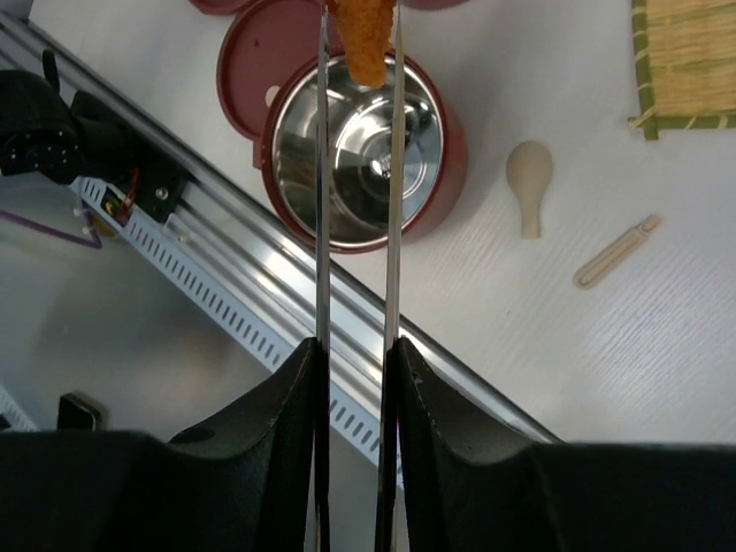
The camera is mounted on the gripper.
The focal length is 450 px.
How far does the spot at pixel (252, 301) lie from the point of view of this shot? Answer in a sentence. The depth is 475 mm.
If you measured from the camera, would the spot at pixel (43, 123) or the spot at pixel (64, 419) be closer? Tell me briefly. The spot at pixel (43, 123), it seems.
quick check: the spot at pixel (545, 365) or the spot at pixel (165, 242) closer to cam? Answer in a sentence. The spot at pixel (545, 365) is nearer the lens.
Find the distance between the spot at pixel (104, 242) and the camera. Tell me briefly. Estimated at 561 mm.
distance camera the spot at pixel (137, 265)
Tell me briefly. About 540 mm from the camera.
